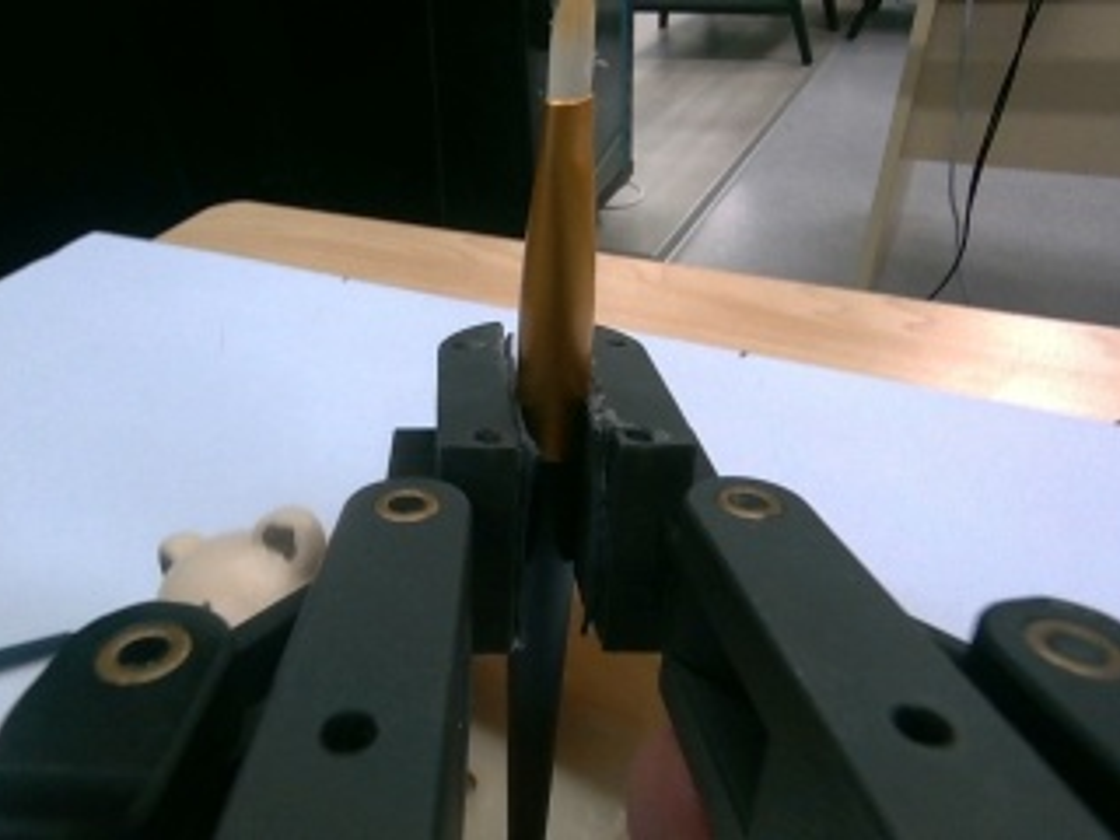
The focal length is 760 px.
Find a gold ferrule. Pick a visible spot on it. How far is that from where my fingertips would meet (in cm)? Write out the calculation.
Where the fingertips would meet: pixel (551, 463), depth ≈ 11.2 cm
Gold ferrule: pixel (558, 292), depth ≈ 9.0 cm
Ahead = object depth - fingertip depth = 9.0 - 11.2 = -2.2 cm
Right of the fingertips ≈ -0.1 cm
Down from the fingertips ≈ -2.1 cm
Total distance = √(ahead² + right² + down²) = √((-2.2)² + (-0.1)² + (-2.1)²) = 3.0 cm
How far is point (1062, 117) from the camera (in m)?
1.158
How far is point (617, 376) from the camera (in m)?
0.099
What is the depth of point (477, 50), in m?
1.310
